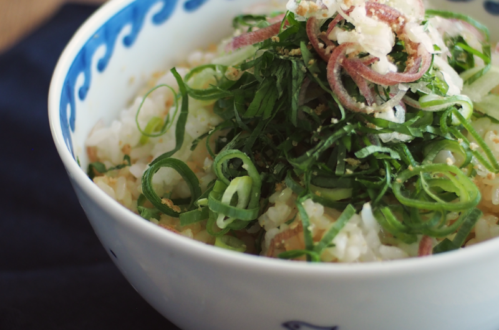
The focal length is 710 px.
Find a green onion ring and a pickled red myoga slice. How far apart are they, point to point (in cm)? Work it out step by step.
Green onion ring: at (445, 170), depth: about 15.7 cm
Pickled red myoga slice: at (362, 84), depth: about 16.4 cm
Offset in the image plane: about 2.6 cm
Depth offset = 16.4 - 15.7 = 0.7 cm
Total distance = sqrt(offset in the image plane^2 + depth offset^2) = sqrt(2.6^2 + 0.7^2) = 2.7 cm
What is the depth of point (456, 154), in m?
0.170
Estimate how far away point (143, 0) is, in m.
0.218
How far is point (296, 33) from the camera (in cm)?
17.5
